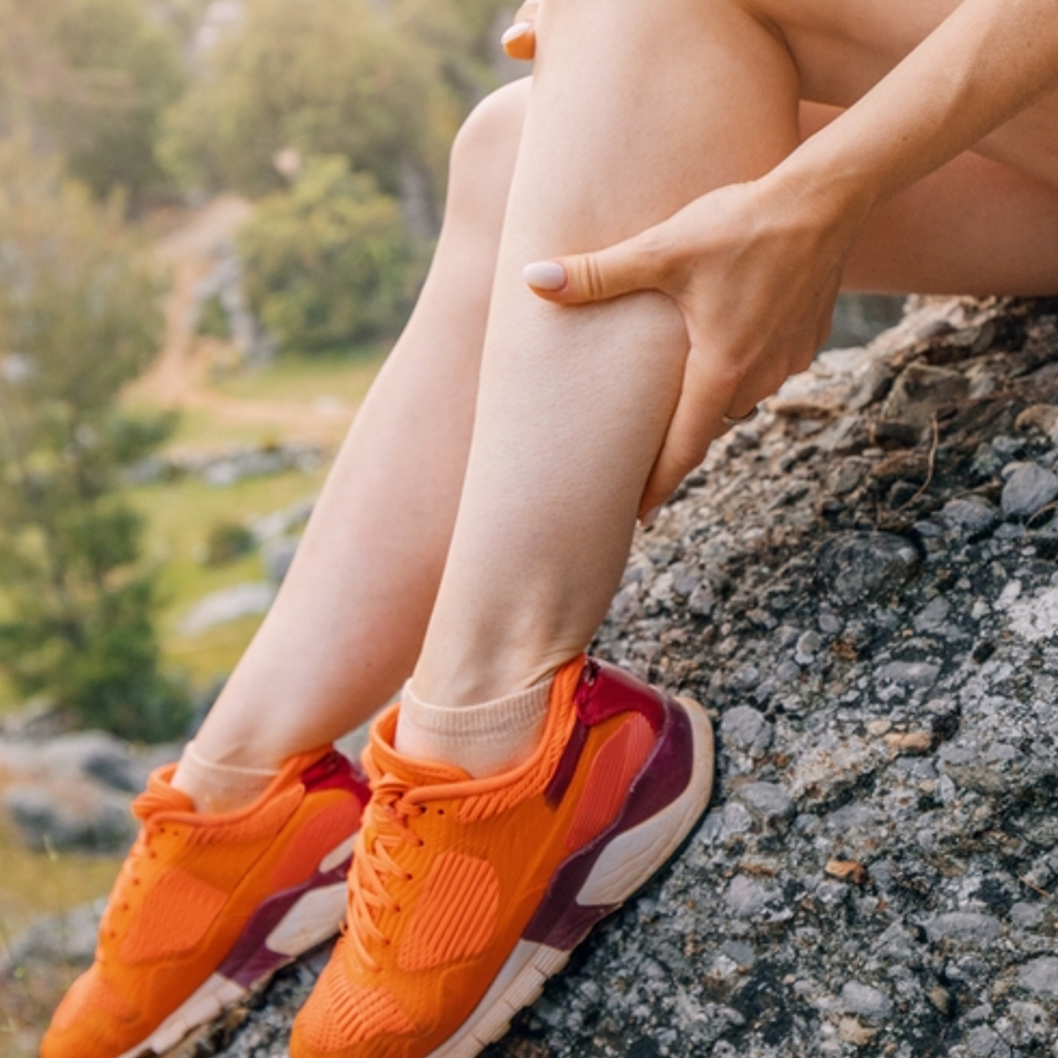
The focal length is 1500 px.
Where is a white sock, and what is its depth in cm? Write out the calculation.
Pixel: (473, 730)
Edges: (394, 739), (543, 724)
Apparent size = sqrt((543 - 394)^2 + (739 - 724)^2) = 150 px
Real size: about 8.4 cm
Distance from the camera = focal length * real size / apparent size = 1500 * 8.4 / 150 = 84.0 cm
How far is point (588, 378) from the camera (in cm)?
81.5
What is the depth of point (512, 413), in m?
0.83
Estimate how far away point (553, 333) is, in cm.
82.2
